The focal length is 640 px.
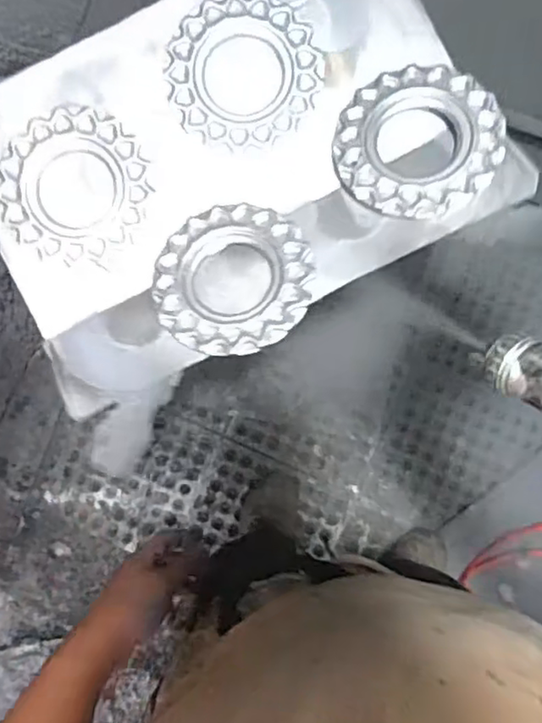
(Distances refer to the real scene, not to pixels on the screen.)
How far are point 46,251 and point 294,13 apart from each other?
1.177 ft

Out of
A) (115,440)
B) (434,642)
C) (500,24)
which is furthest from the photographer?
(500,24)

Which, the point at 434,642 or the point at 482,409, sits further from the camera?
the point at 482,409

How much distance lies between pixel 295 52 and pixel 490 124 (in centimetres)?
21.3

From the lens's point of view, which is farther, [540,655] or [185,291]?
[185,291]

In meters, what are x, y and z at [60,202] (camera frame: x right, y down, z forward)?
(-0.222, -0.167, 0.663)

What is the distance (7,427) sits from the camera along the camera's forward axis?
51.01 inches

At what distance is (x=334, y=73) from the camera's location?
0.670 meters

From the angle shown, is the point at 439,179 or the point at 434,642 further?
the point at 439,179

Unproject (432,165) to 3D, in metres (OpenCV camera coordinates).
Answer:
(0.161, -0.196, 0.644)

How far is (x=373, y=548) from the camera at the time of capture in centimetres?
131.4

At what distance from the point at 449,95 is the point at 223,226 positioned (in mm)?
260

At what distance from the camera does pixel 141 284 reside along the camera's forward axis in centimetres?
66.5

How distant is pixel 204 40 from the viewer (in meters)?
0.663

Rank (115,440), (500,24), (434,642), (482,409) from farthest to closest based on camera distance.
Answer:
1. (482,409)
2. (500,24)
3. (115,440)
4. (434,642)

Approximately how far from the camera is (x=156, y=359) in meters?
0.630

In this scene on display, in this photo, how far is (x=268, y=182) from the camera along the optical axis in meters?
0.673

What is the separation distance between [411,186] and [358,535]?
0.865 metres

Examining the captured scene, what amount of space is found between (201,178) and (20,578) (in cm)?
102.2

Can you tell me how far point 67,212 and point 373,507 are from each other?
0.916m

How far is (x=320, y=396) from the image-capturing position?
1.368m

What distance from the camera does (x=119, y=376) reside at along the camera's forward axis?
0.630 meters

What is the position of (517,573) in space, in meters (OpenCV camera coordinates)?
(0.481, 0.415, 1.269)
